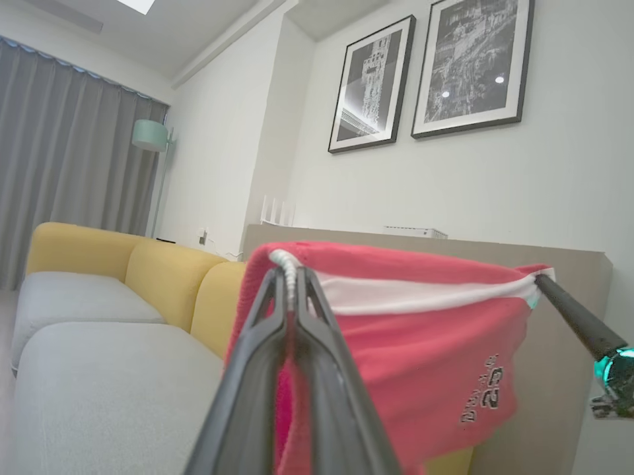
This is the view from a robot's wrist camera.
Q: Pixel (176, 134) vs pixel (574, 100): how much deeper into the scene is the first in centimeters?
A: 191
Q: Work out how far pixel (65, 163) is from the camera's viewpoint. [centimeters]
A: 272
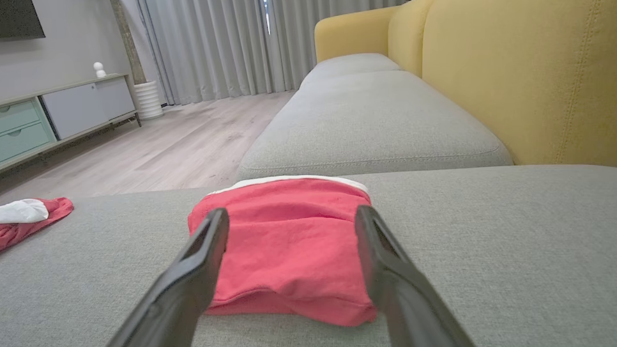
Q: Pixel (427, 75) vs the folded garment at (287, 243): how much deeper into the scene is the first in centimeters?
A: 117
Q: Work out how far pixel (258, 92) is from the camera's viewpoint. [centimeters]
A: 380
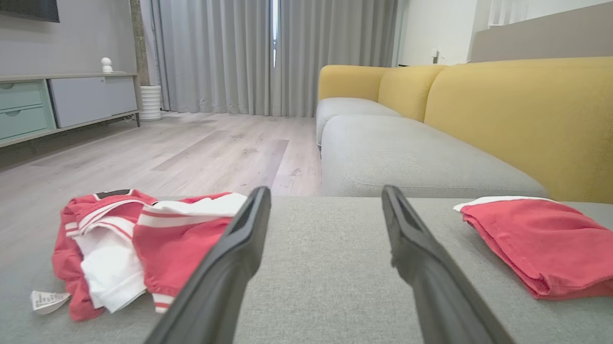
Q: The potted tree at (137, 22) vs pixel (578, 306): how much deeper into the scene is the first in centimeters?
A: 262
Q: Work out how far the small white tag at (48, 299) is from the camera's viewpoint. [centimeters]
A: 25
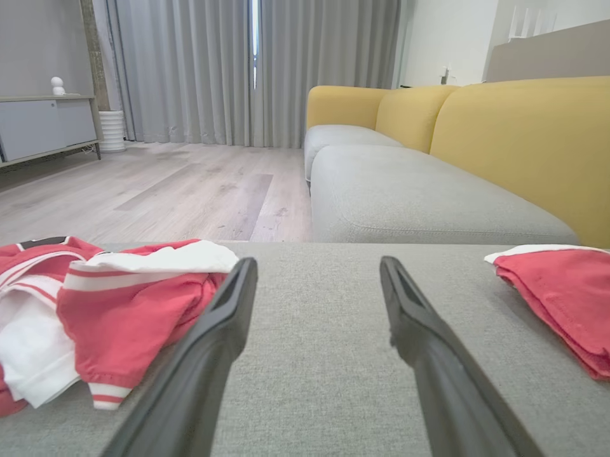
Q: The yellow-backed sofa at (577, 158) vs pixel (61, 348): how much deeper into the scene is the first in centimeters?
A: 52
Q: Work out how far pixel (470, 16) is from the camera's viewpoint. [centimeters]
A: 184
